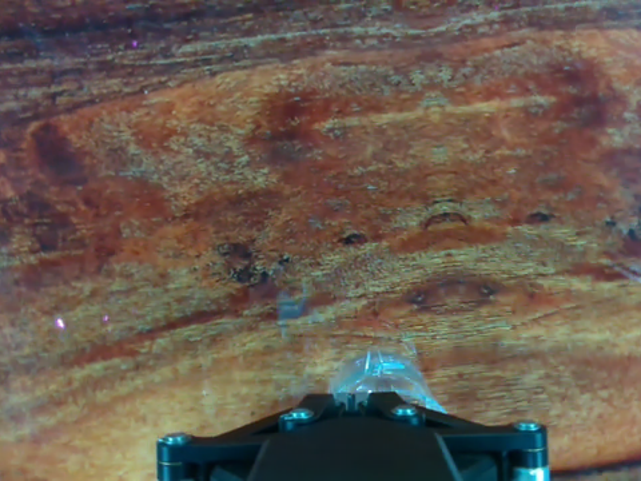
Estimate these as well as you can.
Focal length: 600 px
1. What is the true 3D distance from the spot at pixel (194,138) to the spot at pixel (54,234)? Answer in cm. Roughly is fine.
13 cm
2. Where along the depth axis is the spot at pixel (54,234), counting from the camera? Answer in cm. Roughly is fine.
48 cm
3. depth of the spot at pixel (147,198)
Answer in cm. Roughly is fine.
48 cm
4. Where along the depth axis is the spot at pixel (233,397), counting from the camera? Answer in cm. Roughly is fine.
49 cm
5. For this image, is the spot at pixel (194,138) less than 20 cm away from the camera? Answer yes or no.
no
